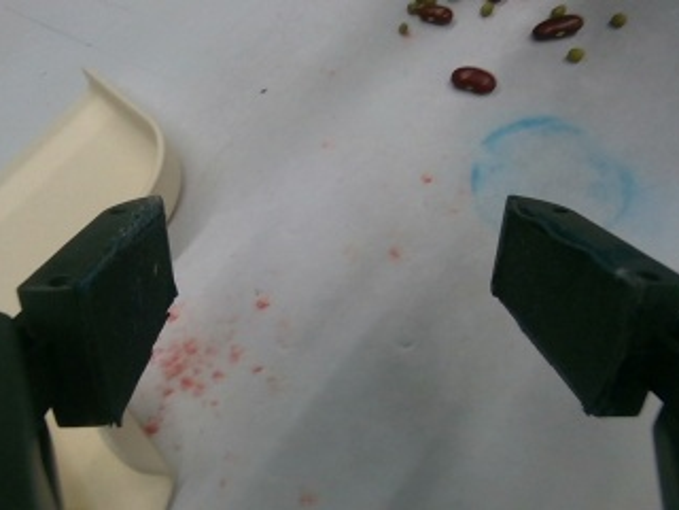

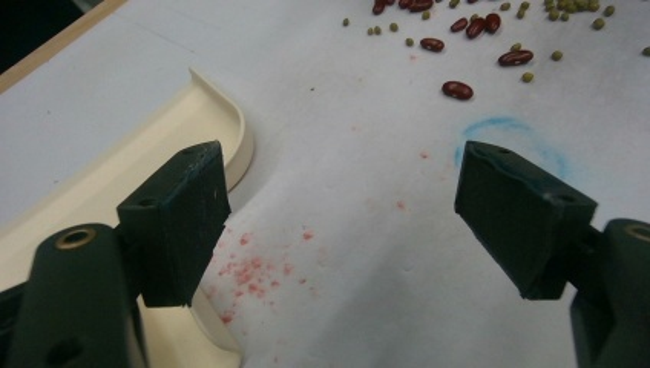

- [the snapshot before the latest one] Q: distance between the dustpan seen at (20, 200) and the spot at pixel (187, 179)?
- about 8.2 cm
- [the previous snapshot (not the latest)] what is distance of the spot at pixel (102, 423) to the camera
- about 7.3 cm
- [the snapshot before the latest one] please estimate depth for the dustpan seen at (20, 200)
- about 19.3 cm
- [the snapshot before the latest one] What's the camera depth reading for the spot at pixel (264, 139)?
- about 18.0 cm
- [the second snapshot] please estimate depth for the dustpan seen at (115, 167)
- about 21.1 cm
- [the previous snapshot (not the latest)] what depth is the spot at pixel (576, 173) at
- about 14.7 cm
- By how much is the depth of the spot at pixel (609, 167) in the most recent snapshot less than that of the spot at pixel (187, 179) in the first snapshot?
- 4.1 cm
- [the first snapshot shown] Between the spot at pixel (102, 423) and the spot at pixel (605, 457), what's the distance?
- about 11.1 cm
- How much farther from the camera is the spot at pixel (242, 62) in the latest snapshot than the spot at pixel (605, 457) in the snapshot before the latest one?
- 12.6 cm
